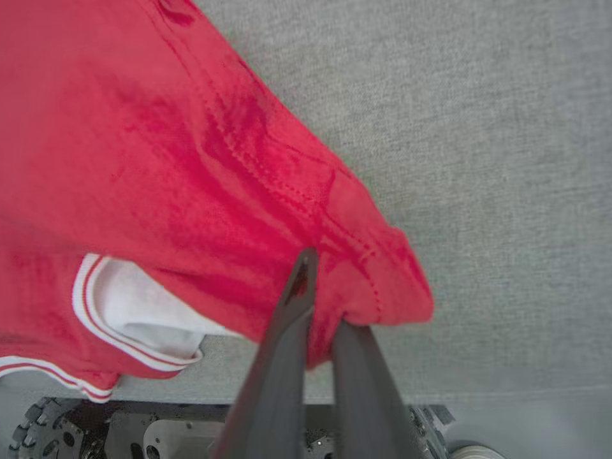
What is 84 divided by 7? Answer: 12
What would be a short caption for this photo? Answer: Robot gripper handling a red garment
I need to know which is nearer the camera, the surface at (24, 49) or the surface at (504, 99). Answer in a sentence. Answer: In this photo, of the surface at (24, 49) and the surface at (504, 99), the one closer to the camera is the surface at (504, 99).
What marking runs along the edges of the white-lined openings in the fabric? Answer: A thin red stripe runs along the white trim.
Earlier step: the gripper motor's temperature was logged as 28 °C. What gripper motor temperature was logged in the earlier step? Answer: The logged gripper motor temperature was 28 °C.
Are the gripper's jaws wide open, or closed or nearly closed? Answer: Closed or nearly closed
